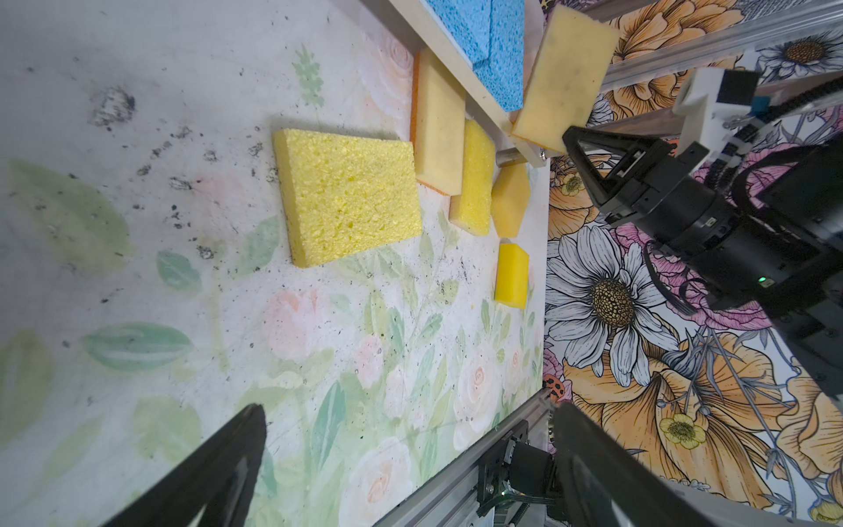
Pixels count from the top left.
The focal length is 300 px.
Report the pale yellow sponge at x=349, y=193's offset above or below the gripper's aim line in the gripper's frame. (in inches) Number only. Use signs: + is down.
-1.2
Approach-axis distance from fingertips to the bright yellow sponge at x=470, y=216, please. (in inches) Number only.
10.3
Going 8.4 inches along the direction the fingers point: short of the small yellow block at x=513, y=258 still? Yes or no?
yes
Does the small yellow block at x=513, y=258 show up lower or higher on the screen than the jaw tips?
higher
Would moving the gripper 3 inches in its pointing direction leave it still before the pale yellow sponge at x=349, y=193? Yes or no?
yes
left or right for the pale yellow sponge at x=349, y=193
left
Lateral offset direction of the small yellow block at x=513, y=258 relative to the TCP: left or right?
right
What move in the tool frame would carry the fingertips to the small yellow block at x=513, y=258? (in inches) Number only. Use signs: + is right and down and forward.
[6.3, 4.7, 13.2]
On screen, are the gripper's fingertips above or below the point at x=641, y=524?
above
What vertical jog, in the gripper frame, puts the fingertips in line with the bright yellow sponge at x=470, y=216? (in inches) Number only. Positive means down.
1.2
